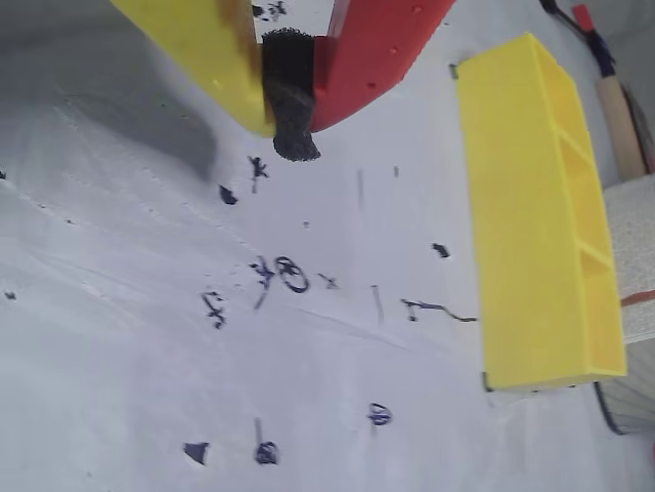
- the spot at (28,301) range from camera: 9.3 cm
